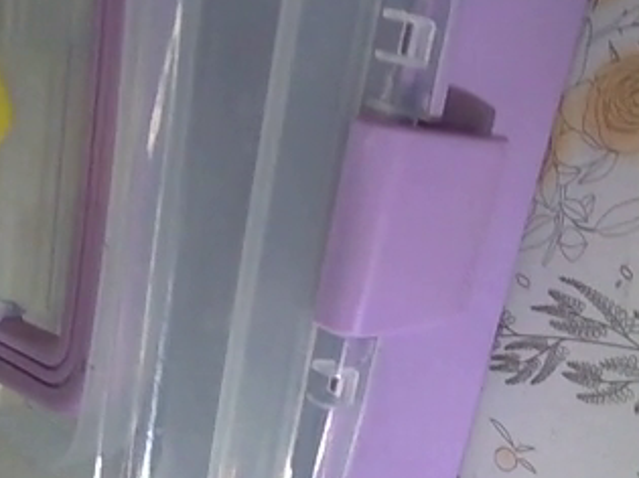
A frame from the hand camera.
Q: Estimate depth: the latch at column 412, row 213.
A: Approximately 17.5 cm
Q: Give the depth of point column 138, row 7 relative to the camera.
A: Approximately 16.9 cm
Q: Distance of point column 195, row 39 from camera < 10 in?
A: Yes
